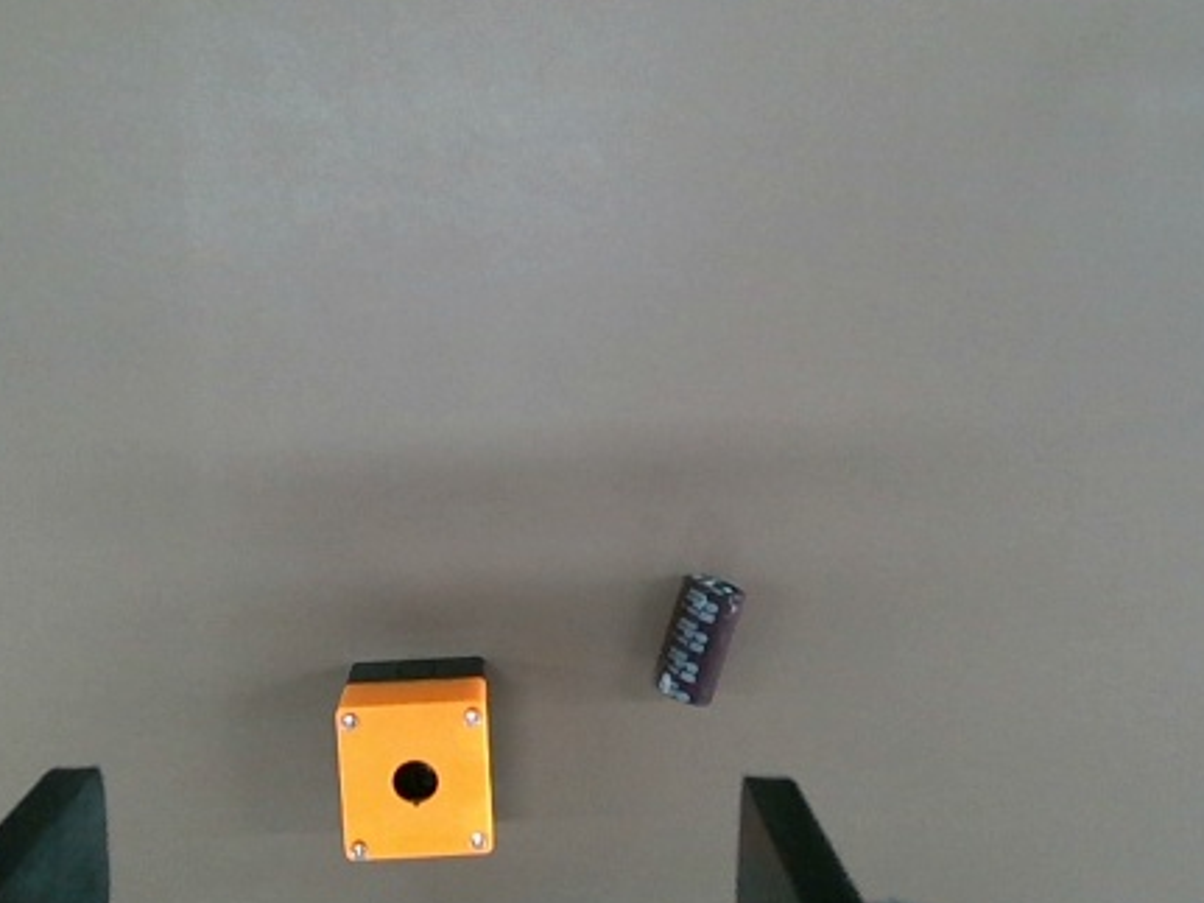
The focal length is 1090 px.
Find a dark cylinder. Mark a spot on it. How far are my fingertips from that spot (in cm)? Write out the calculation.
Where the fingertips would meet: at (433, 803), depth ~ 16.4 cm
Dark cylinder: at (705, 616), depth ~ 54.7 cm
Forward = object depth - fingertip depth = 54.7 - 16.4 = 38.3 cm
Right of the fingertips ~ 11.3 cm
Down from the fingertips ~ 4.5 cm
Total distance = sqrt(forward**2 + right**2 + down**2) = sqrt(38.3**2 + 11.3**2 + 4.5**2) = 40.2 cm
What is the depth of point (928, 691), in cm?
58.0
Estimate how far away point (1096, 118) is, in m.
0.544
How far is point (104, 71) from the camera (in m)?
0.528
